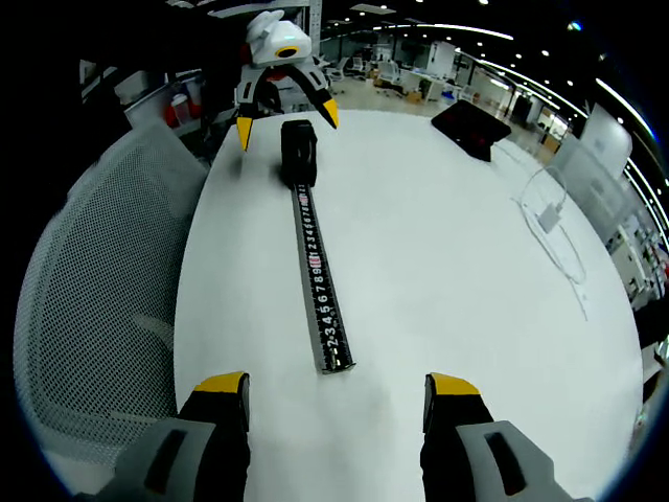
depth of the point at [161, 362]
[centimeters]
15.6

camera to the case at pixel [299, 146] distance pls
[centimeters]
25.7

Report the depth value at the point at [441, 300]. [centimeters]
20.4

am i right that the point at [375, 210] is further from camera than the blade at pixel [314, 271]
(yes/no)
Yes

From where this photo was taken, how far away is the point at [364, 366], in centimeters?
16.8

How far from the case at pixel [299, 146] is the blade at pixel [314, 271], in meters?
0.172

